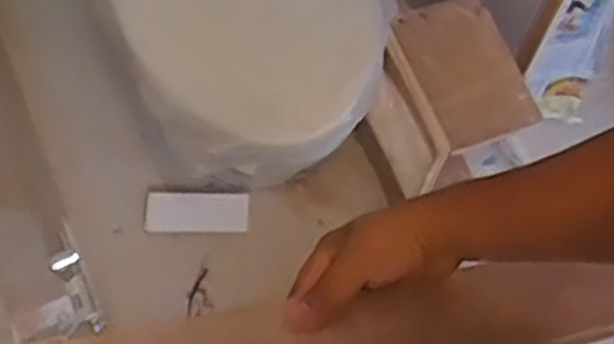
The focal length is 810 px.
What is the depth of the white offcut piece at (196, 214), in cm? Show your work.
Edges: (144, 211), (249, 213)
Actual size: about 18.6 cm
Size in pixels = sqrt((249 - 144)^2 + (213 - 211)^2) = 105 px
Depth = focal length * actual size / size in pixels = 810 * 18.6 / 105 = 143.5 cm
